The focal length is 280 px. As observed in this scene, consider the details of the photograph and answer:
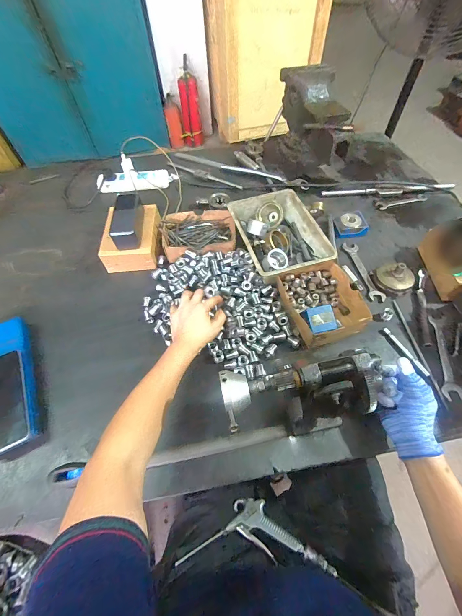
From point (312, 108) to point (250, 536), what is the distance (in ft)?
3.480

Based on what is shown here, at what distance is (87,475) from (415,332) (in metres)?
0.586

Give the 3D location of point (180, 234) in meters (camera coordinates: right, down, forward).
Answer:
(-0.123, -0.180, 0.676)

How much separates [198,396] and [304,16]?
6.956 feet

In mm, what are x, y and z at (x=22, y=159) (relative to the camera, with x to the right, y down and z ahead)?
(-1570, -1115, 2082)

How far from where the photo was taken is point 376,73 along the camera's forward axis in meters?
1.117

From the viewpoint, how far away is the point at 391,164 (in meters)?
0.868

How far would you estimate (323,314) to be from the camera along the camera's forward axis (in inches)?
21.05

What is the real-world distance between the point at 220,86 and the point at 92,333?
81.15 inches

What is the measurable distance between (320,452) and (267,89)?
2133 millimetres

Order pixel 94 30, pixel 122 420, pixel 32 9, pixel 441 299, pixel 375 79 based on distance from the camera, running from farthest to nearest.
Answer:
1. pixel 94 30
2. pixel 32 9
3. pixel 375 79
4. pixel 441 299
5. pixel 122 420

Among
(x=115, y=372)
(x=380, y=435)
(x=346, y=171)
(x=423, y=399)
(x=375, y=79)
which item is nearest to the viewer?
(x=423, y=399)

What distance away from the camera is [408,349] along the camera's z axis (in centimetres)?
52.6

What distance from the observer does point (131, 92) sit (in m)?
1.878

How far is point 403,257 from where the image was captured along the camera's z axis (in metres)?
0.669

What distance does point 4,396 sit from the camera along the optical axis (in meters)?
0.461

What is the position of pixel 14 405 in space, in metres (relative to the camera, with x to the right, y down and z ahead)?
(-0.355, 0.160, 0.455)

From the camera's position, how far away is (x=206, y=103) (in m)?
2.047

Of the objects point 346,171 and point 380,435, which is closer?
point 380,435

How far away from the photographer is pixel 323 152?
0.806 meters

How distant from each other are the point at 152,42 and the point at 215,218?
185.9 centimetres

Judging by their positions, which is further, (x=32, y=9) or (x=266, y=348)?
(x=32, y=9)

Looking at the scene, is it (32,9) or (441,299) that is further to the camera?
(32,9)
